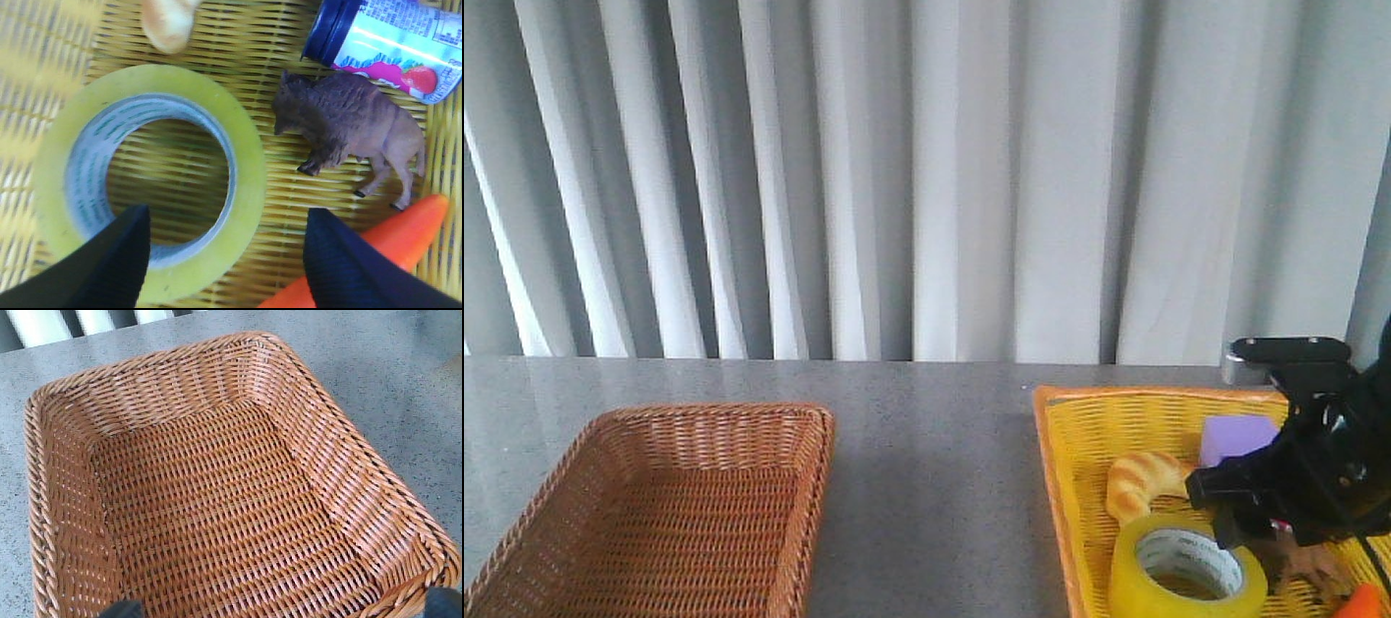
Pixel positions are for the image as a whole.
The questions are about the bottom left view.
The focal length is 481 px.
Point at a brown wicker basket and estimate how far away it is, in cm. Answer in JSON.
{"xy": [216, 514], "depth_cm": 39.4}
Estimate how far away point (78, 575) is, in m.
0.32
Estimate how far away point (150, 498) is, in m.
0.41
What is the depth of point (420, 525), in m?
0.31
